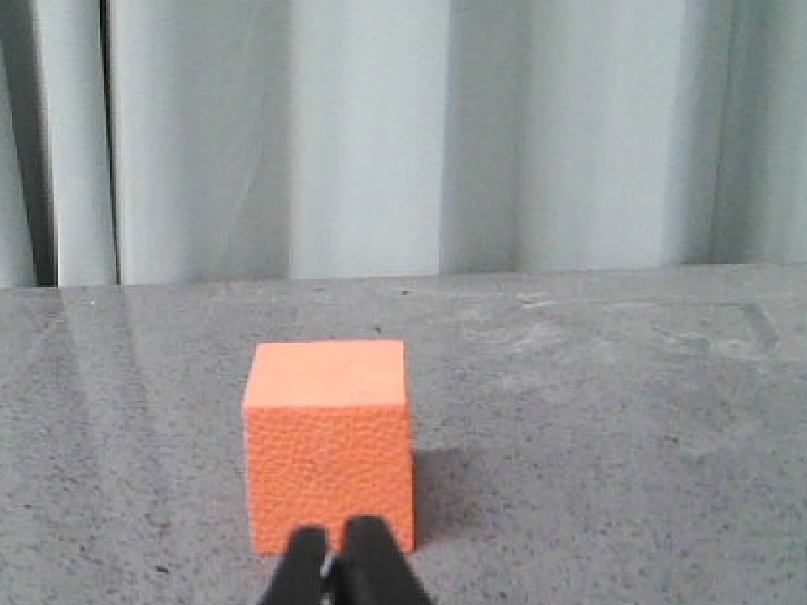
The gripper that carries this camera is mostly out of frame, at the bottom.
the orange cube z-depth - 32.5 cm.
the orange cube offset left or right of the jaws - Left: 0.7 cm.
